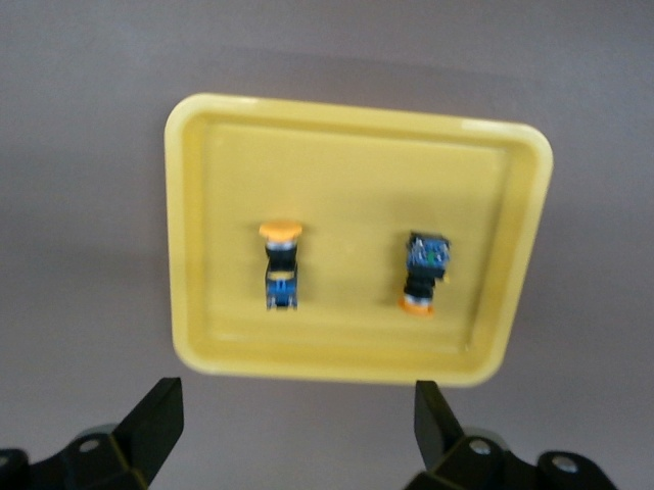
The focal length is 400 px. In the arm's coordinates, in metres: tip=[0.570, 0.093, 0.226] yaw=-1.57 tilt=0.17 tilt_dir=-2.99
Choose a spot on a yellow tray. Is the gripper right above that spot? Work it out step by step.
Yellow tray: at (364, 176)
Where the gripper would land: (309, 242)
Error right in the picture ≈ 0.052 m
Error up in the picture ≈ 0.063 m
Picture right, in the arm's axes = (cos(yaw), sin(yaw)) = (cos(-1.57), sin(-1.57)) = (0.001, -1.000)
Picture up, in the arm's axes = (-sin(yaw), cos(yaw)) = (1.000, 0.001)
Move = error right · picture right + error up · picture up = 0.052 · (0.001, -1.000) + 0.063 · (1.000, 0.001) = (0.063, -0.052) m
New position = tip + move = (0.570, 0.093) + (0.063, -0.052) = (0.633, 0.041) m
Length of the move = √(0.063² + (-0.052)²) = 0.082 m
Lined up (within 0.02 m)? 0.082 ≥ 0.02, so no
